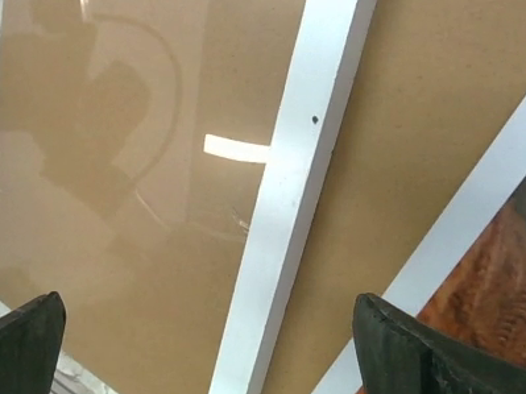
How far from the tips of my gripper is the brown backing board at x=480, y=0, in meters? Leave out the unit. 0.143
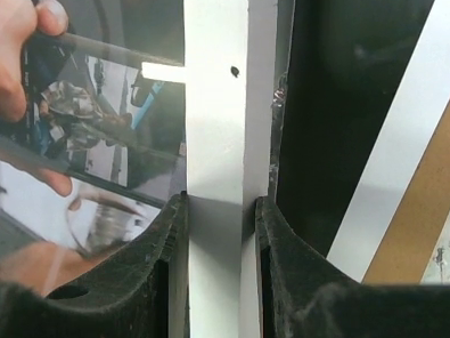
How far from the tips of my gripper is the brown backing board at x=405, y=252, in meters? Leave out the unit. 0.074
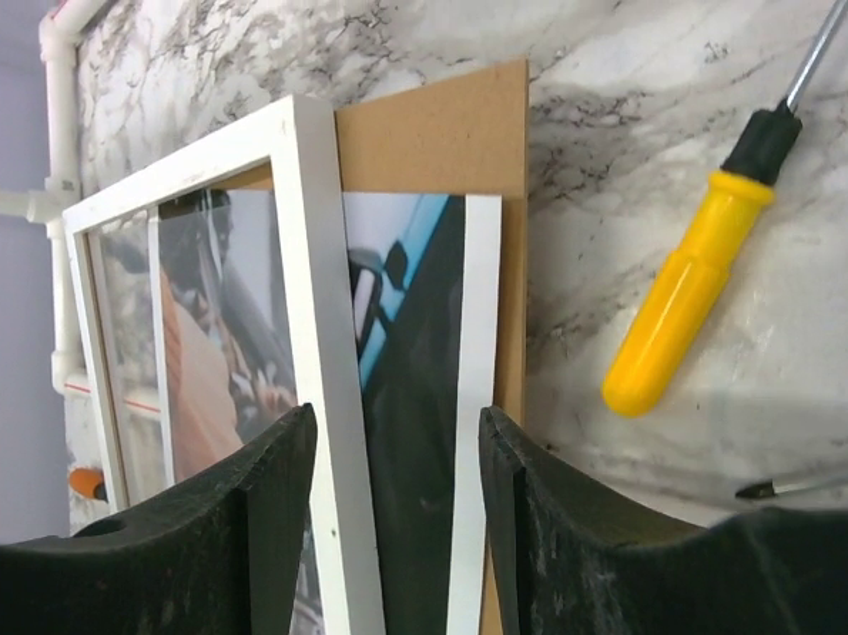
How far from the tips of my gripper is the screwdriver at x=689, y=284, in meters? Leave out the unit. 0.097
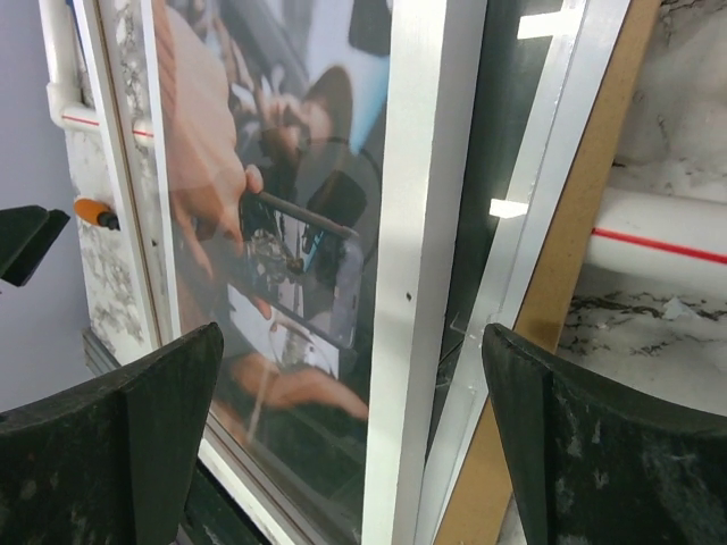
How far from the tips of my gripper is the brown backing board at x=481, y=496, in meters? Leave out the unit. 0.105
